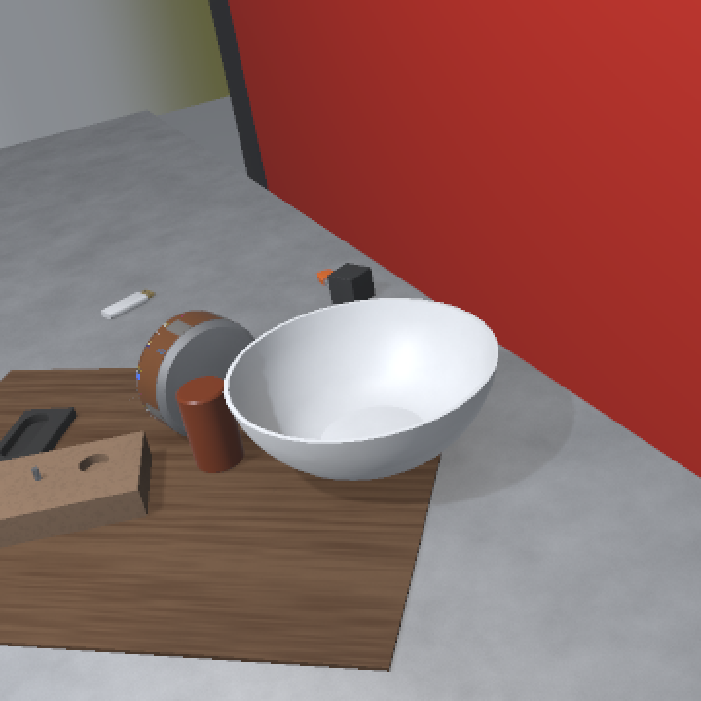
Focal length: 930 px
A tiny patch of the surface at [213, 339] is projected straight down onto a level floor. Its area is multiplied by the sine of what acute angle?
around 1°
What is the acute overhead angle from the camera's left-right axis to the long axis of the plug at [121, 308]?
around 45°
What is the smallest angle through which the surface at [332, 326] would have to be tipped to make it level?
around 71°
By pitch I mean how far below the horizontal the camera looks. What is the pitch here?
around 29°
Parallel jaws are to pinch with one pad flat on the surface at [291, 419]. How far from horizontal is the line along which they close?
around 49°
